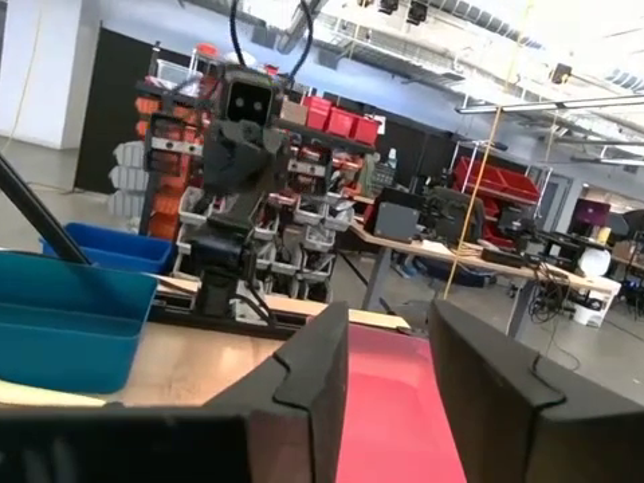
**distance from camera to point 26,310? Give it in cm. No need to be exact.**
56 centimetres

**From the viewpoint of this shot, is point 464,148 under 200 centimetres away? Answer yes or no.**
no

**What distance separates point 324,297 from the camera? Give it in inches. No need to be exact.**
97 inches

